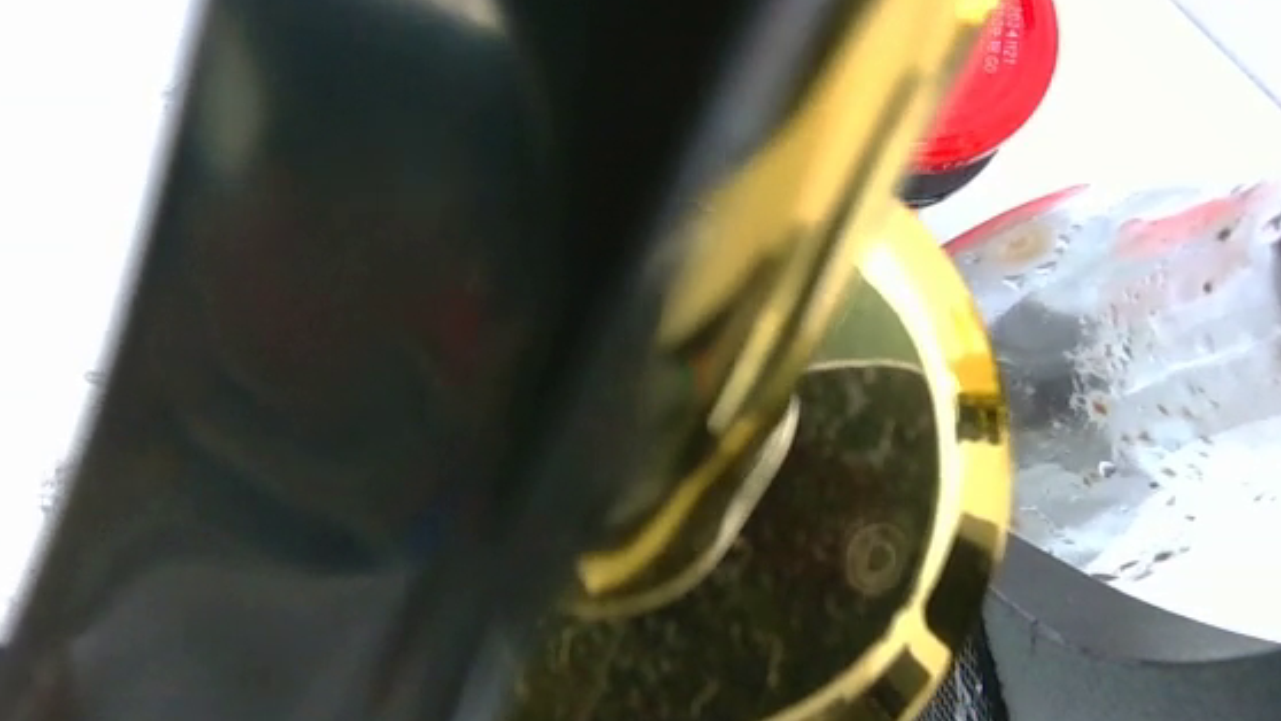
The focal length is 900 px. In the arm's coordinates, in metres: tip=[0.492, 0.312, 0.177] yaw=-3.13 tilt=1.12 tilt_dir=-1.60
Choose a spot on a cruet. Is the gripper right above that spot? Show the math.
Cruet: at (767, 699)
Where the gripper would land: (682, 457)
Gap right in the picture ≈ -0.002 m
Gap up in the picture ≈ -0.025 m
Picture right, in the arm's axes = (cos(yaw), sin(yaw)) = (cos(-3.13), sin(-3.13)) = (-1.000, -0.012)
Picture up, in the arm's axes = (-sin(yaw), cos(yaw)) = (0.012, -1.000)
Move = gap right * picture right + gap up * picture up = -0.002 * (-1.000, -0.012) + (-0.025) * (0.012, -1.000) = (0.002, 0.025) m
Goal = tip + move = (0.492, 0.312) + (0.002, 0.025) = (0.494, 0.337) m
Length of the move = sqrt(0.002^2 + 0.025^2) = 0.025 m
Lined up (within 0.02 m)? 0.025 >= 0.02, so no
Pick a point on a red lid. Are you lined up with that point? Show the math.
Red lid: at (992, 35)
Where the gripper would land: (682, 457)
Gap right in the picture ≈ 0.069 m
Gap up in the picture ≈ 0.092 m
Picture right, in the arm's axes = (cos(yaw), sin(yaw)) = (cos(-3.13), sin(-3.13)) = (-1.000, -0.012)
Picture up, in the arm's axes = (-sin(yaw), cos(yaw)) = (0.012, -1.000)
Move = gap right * picture right + gap up * picture up = 0.069 * (-1.000, -0.012) + 0.092 * (0.012, -1.000) = (-0.068, -0.093) m
Goal = tip + move = (0.492, 0.312) + (-0.068, -0.093) = (0.424, 0.219) m
Length of the move = sqrt((-0.068)^2 + (-0.093)^2) = 0.115 m
Lined up (within 0.02 m)? 0.115 >= 0.02, so no
